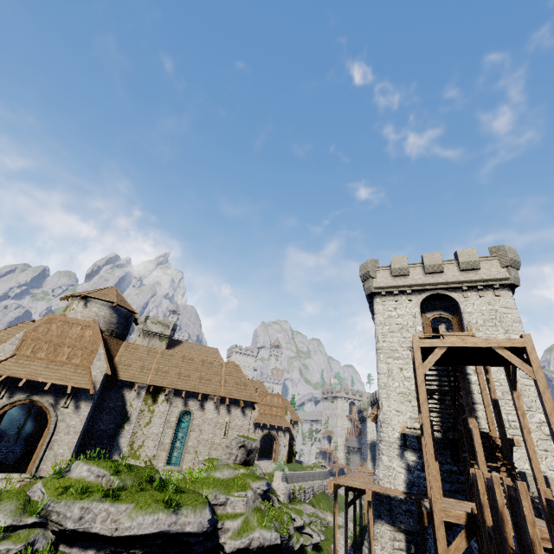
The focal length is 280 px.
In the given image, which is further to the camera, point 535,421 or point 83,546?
point 535,421

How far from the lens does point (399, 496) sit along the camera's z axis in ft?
55.0

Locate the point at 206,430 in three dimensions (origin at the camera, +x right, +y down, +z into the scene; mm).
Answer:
(-5695, 12402, 22359)

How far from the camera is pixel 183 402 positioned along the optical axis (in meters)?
22.7

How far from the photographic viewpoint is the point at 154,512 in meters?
12.4

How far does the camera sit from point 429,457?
10.0m

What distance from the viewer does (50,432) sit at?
651 inches

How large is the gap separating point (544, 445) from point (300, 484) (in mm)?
26038

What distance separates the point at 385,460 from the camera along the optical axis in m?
18.3

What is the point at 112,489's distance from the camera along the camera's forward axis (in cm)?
1275

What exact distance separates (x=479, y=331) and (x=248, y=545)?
20144mm

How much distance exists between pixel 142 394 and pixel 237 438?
828 centimetres

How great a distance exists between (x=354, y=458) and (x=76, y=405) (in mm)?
76750

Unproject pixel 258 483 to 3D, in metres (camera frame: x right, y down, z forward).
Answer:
(-1.23, 13.68, 18.36)

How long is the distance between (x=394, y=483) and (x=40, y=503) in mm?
18464

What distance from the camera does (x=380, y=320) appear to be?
23.3 metres

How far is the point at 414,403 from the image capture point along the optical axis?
19500mm

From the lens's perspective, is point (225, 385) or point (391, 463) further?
point (225, 385)

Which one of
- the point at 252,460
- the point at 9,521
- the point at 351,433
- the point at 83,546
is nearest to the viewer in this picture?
the point at 9,521

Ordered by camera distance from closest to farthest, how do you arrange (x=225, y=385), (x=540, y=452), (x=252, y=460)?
1. (x=540, y=452)
2. (x=252, y=460)
3. (x=225, y=385)

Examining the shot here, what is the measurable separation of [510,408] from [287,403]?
118 ft

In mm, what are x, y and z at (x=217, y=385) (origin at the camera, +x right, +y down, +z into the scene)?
(-5194, 9517, 24266)

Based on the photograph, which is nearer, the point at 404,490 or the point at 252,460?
the point at 404,490
